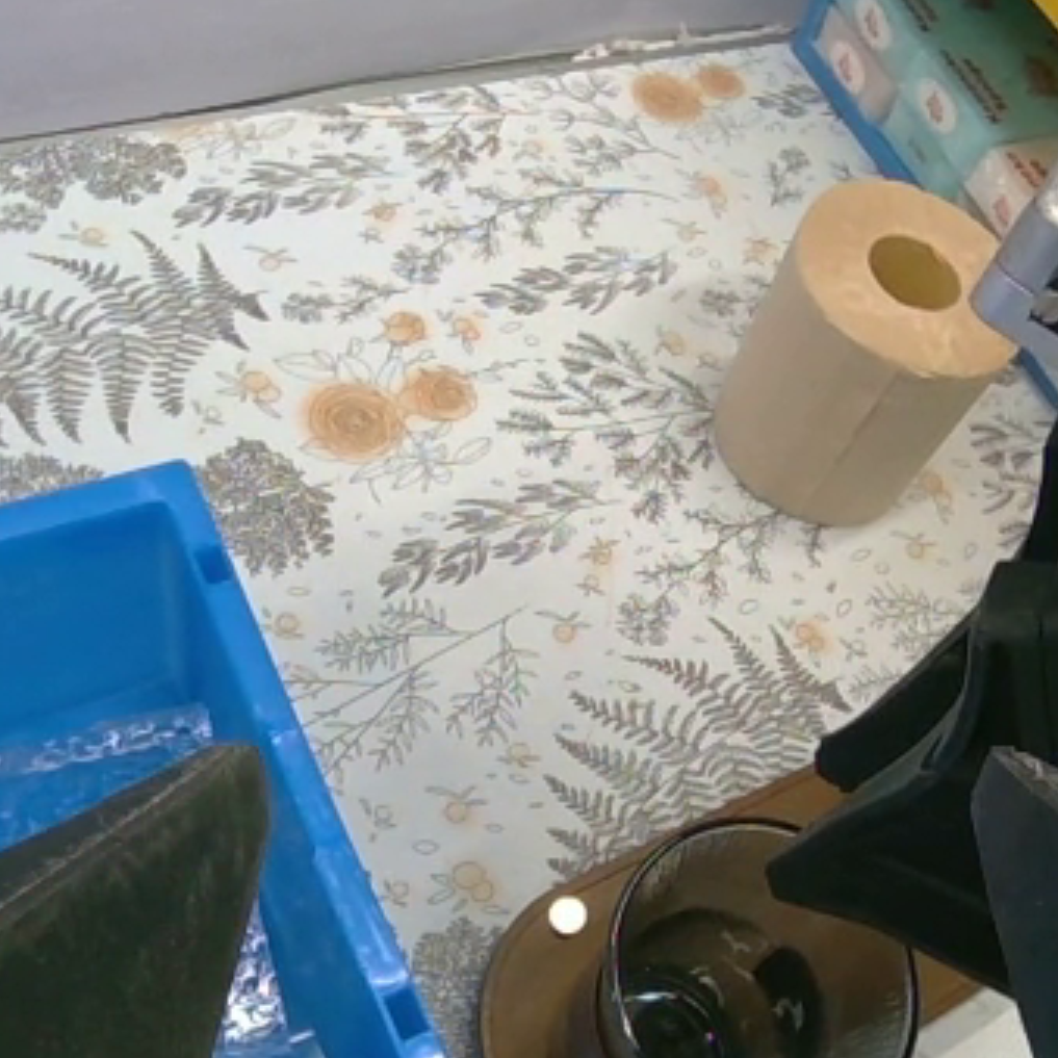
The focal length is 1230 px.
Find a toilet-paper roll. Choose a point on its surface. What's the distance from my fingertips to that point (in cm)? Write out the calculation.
Where the fingertips would meet: at (622, 780), depth ~ 14.9 cm
Toilet-paper roll: at (862, 357), depth ~ 46.8 cm
Forward = object depth - fingertip depth = 46.8 - 14.9 = 31.9 cm
Right of the fingertips ~ 8.9 cm
Down from the fingertips ~ -12.3 cm
Total distance = sqrt(forward**2 + right**2 + down**2) = sqrt(31.9**2 + 8.9**2 + (-12.3)**2) = 35.3 cm
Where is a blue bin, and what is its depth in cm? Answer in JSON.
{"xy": [67, 613], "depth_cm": 36.6}
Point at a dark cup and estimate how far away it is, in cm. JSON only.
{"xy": [744, 1018], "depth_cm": 35.7}
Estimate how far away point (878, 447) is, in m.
0.507
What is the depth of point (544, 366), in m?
0.554
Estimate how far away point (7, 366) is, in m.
0.479
